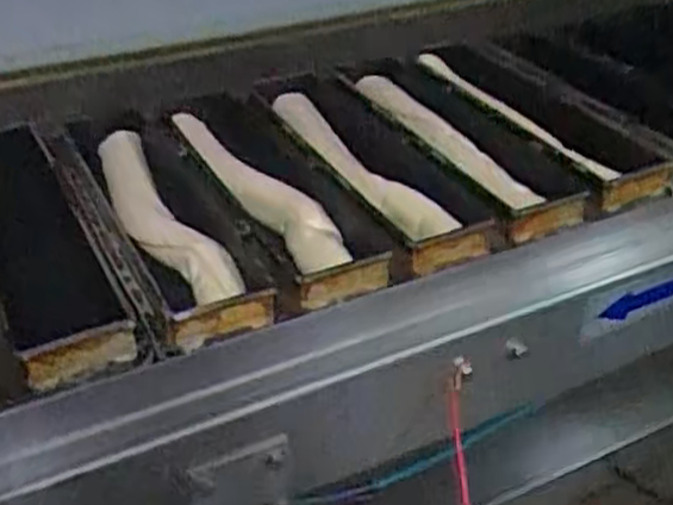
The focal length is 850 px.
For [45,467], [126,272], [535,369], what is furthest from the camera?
[535,369]

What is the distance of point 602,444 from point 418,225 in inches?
31.94

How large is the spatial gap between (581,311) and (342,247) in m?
0.266

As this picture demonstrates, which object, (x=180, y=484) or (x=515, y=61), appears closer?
(x=180, y=484)

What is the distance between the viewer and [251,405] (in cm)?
72.7

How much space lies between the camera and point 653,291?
3.023 feet

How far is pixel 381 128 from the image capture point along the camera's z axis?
109.9cm

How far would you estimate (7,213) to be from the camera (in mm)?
870

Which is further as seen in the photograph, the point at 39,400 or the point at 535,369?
the point at 535,369

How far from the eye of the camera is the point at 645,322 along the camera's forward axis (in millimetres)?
936

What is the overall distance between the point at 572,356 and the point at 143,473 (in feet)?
1.556

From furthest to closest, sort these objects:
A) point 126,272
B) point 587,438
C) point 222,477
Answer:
1. point 587,438
2. point 126,272
3. point 222,477

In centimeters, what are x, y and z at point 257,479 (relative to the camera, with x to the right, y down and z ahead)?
(-6.9, 20.1, 75.0)

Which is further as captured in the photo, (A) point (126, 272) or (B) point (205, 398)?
(A) point (126, 272)

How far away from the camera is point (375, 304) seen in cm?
79.9

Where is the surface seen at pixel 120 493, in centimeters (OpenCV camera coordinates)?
(-17.3, 19.4, 68.2)

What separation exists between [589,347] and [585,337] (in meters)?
0.017

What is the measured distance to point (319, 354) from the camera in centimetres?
76.3

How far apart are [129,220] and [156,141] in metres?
0.198

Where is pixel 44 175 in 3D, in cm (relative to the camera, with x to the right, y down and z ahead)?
(-29.0, -7.6, 84.4)

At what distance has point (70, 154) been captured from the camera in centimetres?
92.8

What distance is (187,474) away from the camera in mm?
704

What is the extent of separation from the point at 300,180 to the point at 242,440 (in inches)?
13.46
